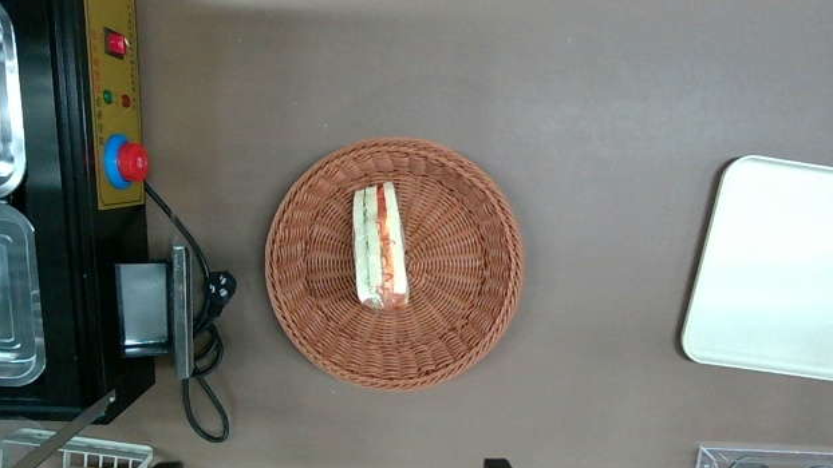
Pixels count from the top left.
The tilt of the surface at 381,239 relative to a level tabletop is 42 degrees.
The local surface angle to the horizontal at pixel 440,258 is 1 degree.
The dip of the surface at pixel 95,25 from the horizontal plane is 88 degrees.
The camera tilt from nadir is 7 degrees.
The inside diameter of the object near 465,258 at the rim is 27.3cm.
